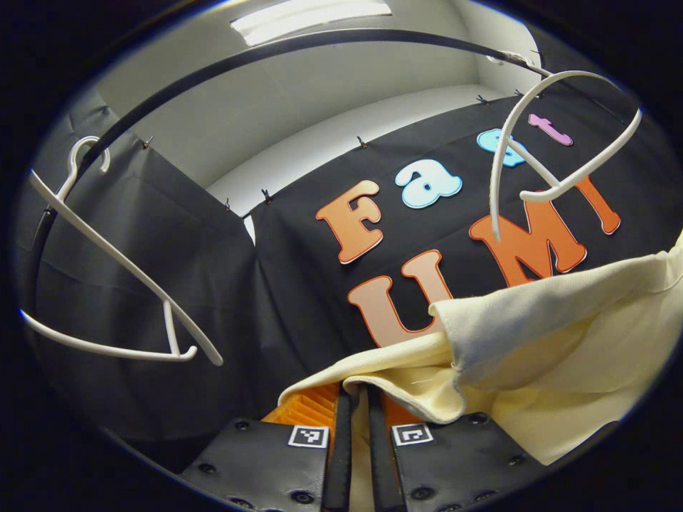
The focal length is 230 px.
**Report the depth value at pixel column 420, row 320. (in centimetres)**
About 60.0 centimetres.

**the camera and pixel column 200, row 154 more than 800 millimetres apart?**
yes

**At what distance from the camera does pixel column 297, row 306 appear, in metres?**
It's about 0.782 metres away.

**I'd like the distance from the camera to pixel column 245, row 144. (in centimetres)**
The camera is 142.0 centimetres from pixel column 245, row 144.

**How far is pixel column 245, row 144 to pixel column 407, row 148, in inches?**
They're about 49.1 inches apart.

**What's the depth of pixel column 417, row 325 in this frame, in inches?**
Around 23.6 inches.

